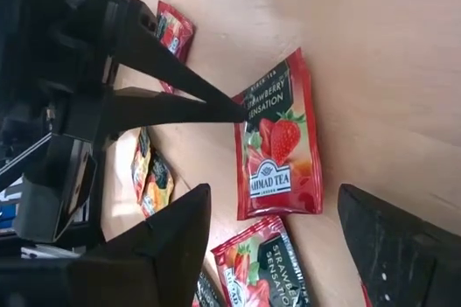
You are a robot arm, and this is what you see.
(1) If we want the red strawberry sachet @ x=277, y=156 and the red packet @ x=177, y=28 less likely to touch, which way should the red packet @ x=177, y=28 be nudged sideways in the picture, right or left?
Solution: left
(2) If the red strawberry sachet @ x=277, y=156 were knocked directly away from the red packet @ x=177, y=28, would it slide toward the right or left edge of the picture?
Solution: right
